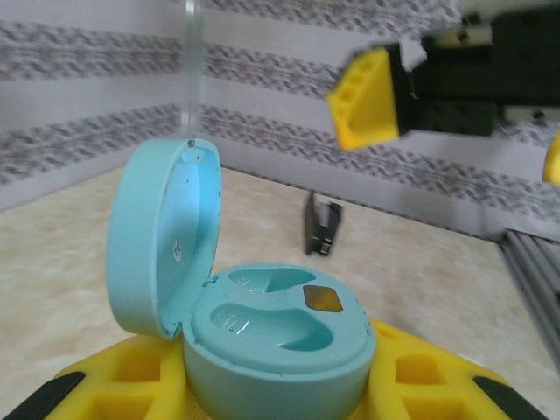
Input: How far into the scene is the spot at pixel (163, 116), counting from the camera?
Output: 0.754 metres.
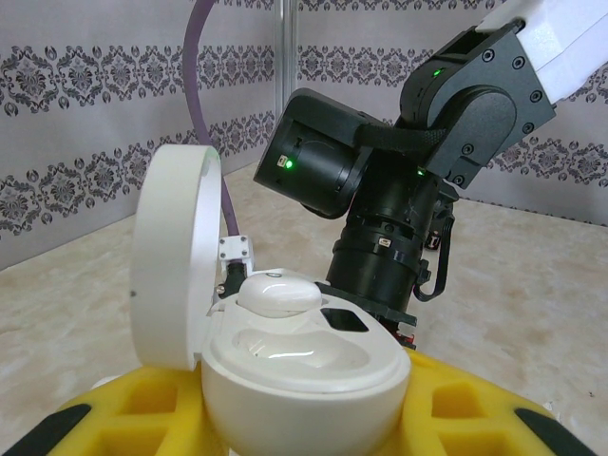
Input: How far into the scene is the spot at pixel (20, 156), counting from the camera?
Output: 0.428 metres.
